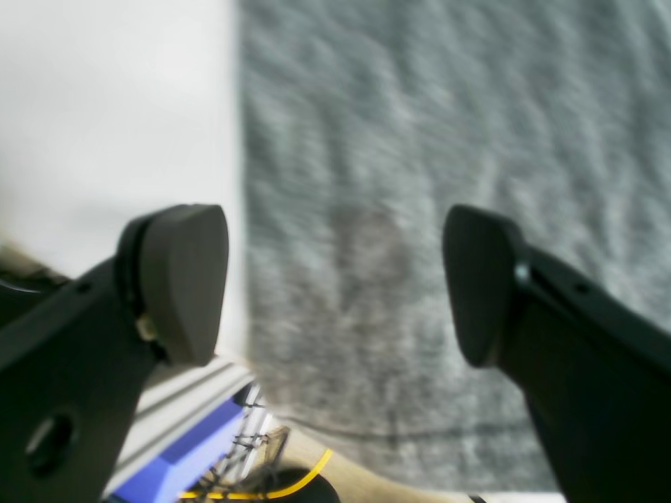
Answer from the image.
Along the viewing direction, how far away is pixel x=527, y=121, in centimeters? Approx. 13 centimeters
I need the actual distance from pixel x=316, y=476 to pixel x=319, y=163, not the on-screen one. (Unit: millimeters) Approx. 887 millimeters
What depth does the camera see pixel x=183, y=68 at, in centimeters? Approx. 14 centimeters
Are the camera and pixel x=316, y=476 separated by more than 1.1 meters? No
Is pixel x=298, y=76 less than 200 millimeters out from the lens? Yes
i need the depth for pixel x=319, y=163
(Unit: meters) Approx. 0.13 meters
